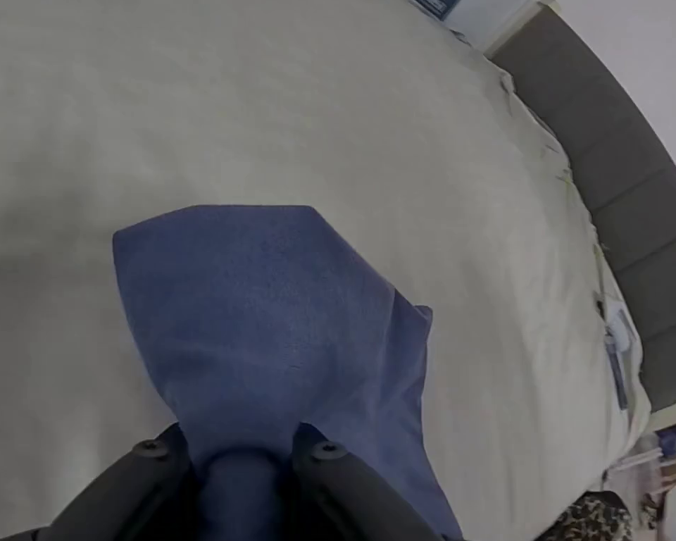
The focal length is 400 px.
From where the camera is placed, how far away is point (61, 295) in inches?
5.96

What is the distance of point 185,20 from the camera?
0.939 feet

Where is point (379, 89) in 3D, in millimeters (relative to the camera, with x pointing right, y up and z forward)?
(58, 221, 462)

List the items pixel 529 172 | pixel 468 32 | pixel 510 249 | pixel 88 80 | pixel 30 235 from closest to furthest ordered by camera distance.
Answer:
pixel 30 235, pixel 88 80, pixel 510 249, pixel 529 172, pixel 468 32

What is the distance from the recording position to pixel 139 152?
0.208m

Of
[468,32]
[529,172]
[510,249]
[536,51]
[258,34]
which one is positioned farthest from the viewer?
[468,32]

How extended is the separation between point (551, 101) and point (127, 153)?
3.826 feet

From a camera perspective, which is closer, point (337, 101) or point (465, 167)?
point (337, 101)

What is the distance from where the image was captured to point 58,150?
0.567ft

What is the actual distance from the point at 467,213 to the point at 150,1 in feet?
1.330

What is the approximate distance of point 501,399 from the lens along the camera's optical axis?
0.370 meters

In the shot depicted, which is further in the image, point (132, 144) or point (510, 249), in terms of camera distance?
point (510, 249)

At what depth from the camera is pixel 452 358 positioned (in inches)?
13.16

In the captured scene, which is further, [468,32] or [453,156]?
[468,32]

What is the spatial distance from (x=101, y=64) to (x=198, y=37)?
103 millimetres

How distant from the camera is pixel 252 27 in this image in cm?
34.7

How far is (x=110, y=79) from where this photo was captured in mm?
212

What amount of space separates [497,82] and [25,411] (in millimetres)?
1181

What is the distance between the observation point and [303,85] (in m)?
0.353

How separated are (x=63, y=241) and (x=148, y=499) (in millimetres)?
147

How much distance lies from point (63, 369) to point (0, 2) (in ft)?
0.889

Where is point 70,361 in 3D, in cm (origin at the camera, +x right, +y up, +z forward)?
(-11.5, -4.2, 14.4)

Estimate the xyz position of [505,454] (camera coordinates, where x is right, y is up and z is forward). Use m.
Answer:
(0.169, -0.173, 0.345)
